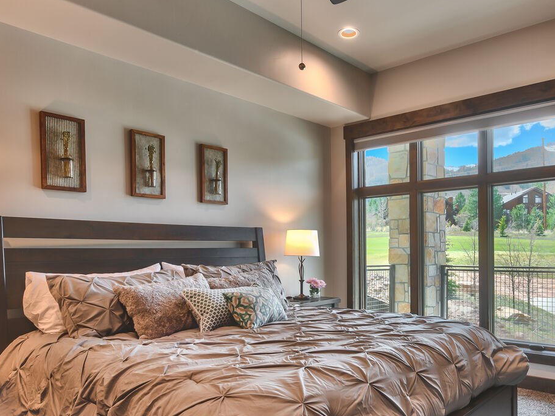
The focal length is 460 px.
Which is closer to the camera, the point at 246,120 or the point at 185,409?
the point at 185,409

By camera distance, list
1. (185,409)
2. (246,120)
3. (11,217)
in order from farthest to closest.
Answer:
(246,120)
(11,217)
(185,409)

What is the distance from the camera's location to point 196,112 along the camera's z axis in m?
4.07

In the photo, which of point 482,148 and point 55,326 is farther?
point 482,148

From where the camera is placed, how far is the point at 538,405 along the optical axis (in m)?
3.24

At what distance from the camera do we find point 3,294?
2.84 meters

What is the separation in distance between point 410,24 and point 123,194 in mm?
2625

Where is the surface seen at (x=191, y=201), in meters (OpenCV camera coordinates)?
(-0.69, -0.03, 3.99)

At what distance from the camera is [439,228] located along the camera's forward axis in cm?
450

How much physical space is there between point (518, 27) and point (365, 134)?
1726mm

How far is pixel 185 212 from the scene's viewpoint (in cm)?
393

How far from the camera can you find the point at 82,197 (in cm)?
336

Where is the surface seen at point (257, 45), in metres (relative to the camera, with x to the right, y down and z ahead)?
(-0.12, -1.23, 3.73)

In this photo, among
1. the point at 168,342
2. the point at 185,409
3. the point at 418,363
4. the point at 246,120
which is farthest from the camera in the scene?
the point at 246,120

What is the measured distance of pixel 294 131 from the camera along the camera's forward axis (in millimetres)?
4984

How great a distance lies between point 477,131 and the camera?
4.23 meters

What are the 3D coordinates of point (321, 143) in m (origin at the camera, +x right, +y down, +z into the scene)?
(0.54, -0.70, 5.33)

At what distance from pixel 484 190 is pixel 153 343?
127 inches

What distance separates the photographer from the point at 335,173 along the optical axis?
5.28 meters

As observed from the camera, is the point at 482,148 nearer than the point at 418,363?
No

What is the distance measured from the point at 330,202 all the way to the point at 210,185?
1.70 metres

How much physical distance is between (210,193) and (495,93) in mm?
2620

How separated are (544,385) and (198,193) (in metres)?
3.34
